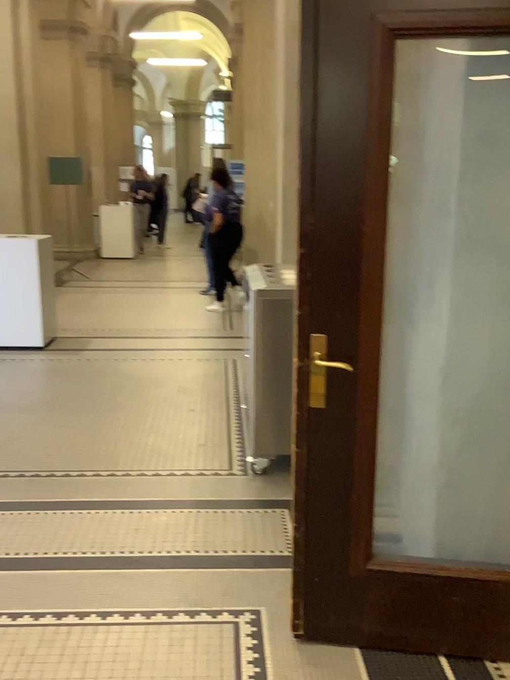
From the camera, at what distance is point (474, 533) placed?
2.82m

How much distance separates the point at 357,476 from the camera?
2570mm

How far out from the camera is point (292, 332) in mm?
2613

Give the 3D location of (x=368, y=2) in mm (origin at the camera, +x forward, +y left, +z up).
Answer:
(2319, -318, 941)

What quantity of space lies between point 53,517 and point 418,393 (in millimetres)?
1851

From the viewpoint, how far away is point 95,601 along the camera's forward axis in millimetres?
2994

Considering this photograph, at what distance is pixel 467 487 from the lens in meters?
2.79

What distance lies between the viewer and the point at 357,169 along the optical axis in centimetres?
241

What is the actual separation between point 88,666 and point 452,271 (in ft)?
5.73

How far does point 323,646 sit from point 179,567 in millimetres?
792

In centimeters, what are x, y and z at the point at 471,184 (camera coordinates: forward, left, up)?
(258, -68, 49)

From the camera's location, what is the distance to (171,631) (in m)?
2.78

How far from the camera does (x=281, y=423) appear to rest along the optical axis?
3965 mm

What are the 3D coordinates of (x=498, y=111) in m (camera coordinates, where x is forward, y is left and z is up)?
(2.52, -0.74, 0.69)

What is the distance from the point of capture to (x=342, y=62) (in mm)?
2364

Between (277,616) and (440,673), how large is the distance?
0.62 meters

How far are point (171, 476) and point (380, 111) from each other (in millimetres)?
2457

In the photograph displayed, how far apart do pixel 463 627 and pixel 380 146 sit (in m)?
1.57
